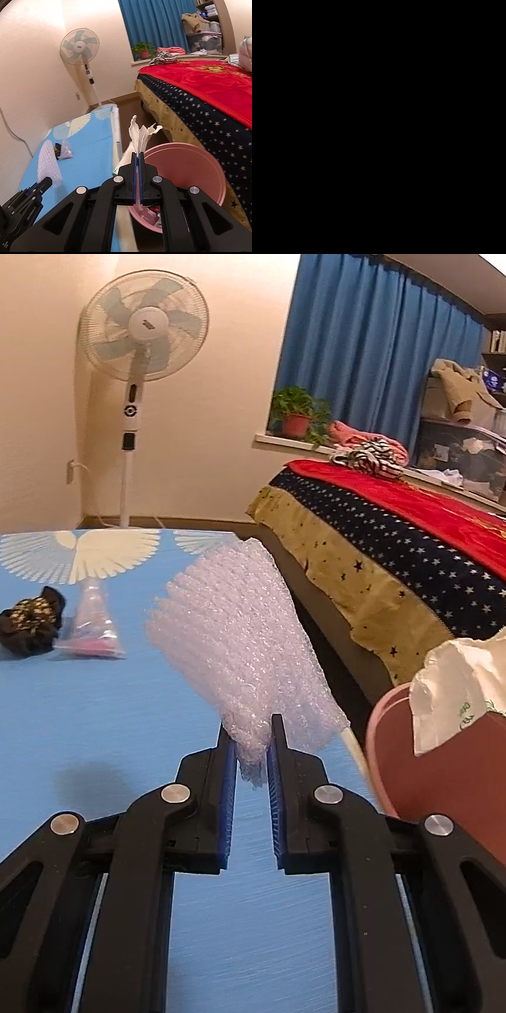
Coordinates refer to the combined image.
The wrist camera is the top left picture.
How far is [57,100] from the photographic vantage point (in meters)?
0.856

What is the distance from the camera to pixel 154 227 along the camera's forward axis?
0.161 m

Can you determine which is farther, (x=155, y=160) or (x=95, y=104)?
(x=95, y=104)

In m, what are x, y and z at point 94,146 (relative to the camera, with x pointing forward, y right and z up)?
(0.408, -0.110, -0.071)

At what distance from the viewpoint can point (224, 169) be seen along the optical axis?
194 millimetres

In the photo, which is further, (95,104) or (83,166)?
(95,104)

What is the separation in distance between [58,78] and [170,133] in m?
1.045

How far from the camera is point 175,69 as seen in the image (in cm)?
56.9

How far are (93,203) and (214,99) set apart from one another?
0.312 meters

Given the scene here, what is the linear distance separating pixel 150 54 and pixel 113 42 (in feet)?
2.079

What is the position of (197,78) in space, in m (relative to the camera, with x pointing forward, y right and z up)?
(0.368, 0.270, 0.185)

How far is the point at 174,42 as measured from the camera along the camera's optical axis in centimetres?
178.1

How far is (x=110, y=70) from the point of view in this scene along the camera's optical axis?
1457 mm

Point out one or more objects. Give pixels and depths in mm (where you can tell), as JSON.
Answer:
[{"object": "pink trash bin", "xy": [185, 174], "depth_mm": 337}, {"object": "crumpled white wrapper", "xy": [140, 133]}, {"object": "bed", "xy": [224, 108], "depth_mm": 192}]

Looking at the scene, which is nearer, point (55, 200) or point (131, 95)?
point (55, 200)

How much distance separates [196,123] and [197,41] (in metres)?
2.264

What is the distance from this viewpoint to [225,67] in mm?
504

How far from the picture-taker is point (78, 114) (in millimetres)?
1239
